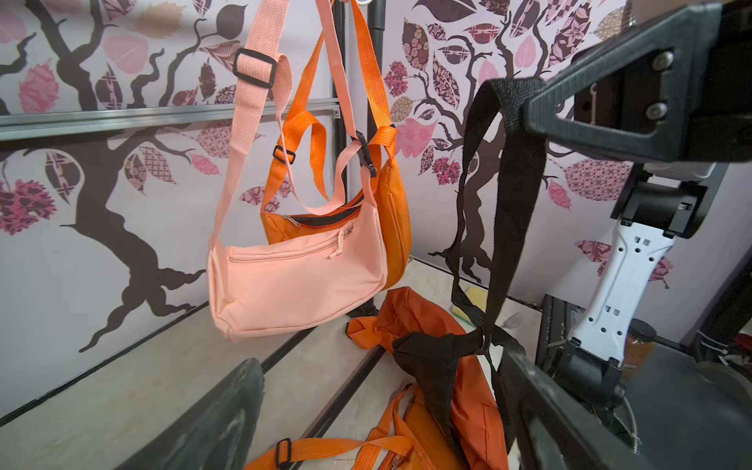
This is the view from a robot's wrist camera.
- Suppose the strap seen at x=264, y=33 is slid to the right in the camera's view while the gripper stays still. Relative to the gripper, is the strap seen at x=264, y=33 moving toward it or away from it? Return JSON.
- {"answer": "toward it"}
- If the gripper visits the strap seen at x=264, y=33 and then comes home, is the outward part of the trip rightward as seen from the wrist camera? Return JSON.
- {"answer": "no"}
